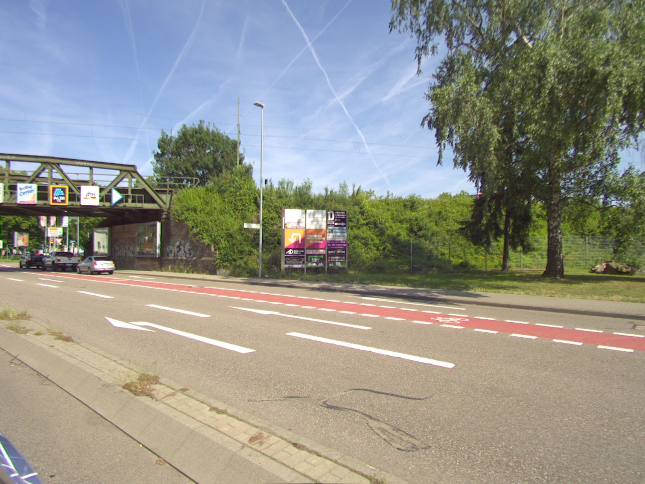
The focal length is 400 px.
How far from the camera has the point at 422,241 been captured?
31496 mm

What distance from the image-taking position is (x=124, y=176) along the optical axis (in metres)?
32.4

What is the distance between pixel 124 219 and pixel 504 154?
35966 mm

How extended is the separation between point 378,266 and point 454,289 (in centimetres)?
869

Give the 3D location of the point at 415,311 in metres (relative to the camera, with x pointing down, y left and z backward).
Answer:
(1.87, -2.59, -11.23)

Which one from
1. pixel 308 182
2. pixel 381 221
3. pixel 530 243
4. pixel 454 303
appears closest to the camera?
pixel 454 303

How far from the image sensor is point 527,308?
1216 centimetres

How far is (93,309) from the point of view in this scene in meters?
10.2

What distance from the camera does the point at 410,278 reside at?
20.6 metres

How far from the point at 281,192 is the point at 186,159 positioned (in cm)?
1988

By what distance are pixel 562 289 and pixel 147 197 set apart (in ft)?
100.0

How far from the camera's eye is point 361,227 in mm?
31572

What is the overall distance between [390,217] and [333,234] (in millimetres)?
10679

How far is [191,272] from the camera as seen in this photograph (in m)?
28.9

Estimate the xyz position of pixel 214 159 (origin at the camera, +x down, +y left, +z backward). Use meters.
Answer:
(-9.34, 12.60, -46.55)

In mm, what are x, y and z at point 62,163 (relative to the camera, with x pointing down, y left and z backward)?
(-6046, 20516, -31294)

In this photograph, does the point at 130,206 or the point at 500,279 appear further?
the point at 130,206

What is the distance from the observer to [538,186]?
1824cm

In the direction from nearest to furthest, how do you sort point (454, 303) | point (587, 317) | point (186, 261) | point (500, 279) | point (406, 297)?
point (587, 317)
point (454, 303)
point (406, 297)
point (500, 279)
point (186, 261)

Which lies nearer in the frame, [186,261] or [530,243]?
[530,243]

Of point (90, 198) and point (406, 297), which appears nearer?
point (406, 297)

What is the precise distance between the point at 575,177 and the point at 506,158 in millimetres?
3753

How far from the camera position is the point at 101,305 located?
11.1m
